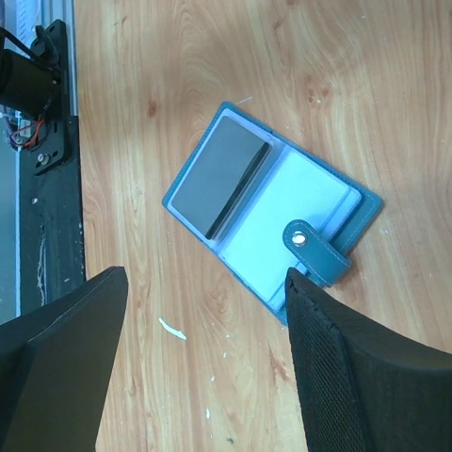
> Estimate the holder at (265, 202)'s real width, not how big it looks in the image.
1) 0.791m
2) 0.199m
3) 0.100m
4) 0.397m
3
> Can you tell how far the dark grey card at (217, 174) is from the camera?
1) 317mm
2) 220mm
1
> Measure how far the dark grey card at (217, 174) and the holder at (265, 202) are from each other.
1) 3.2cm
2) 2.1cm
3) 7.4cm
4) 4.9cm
4
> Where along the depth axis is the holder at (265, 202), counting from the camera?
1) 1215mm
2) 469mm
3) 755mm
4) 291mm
4
